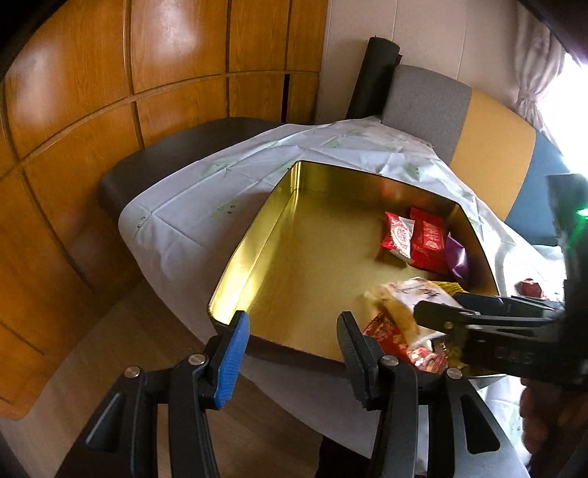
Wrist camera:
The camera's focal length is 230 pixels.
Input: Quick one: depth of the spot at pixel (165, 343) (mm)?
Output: Around 698 mm
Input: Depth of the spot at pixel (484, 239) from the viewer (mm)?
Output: Around 308 mm
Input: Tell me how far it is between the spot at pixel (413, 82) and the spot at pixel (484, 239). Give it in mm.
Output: Around 873 mm
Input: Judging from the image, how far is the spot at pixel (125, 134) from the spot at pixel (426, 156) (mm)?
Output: Around 895 mm
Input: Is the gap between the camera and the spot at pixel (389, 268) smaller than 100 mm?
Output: No
